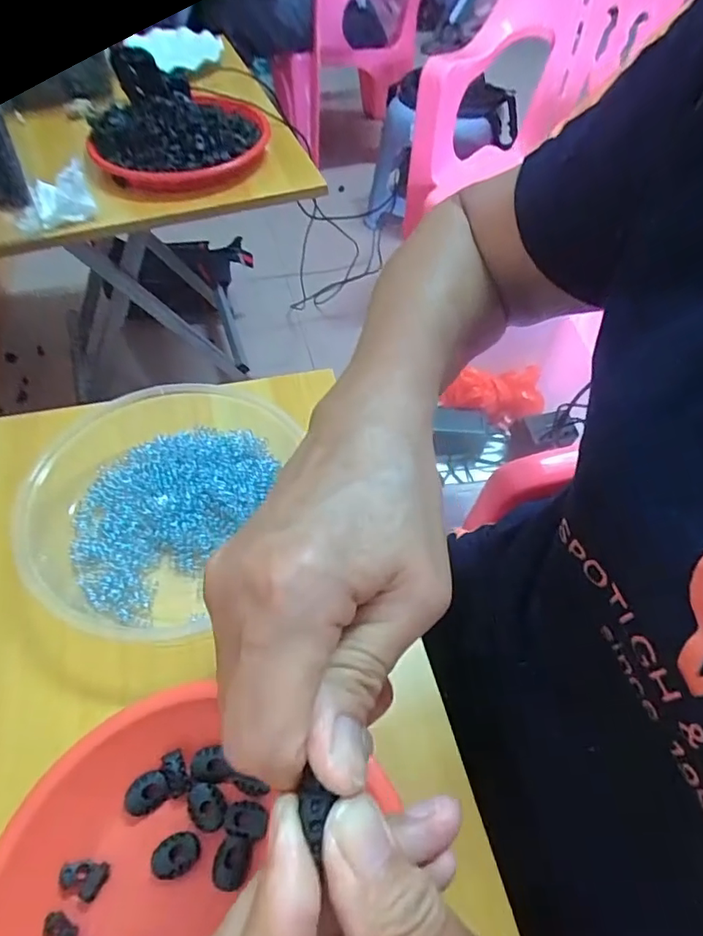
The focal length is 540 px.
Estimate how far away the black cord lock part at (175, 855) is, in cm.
26.3
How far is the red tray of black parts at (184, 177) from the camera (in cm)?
76.2
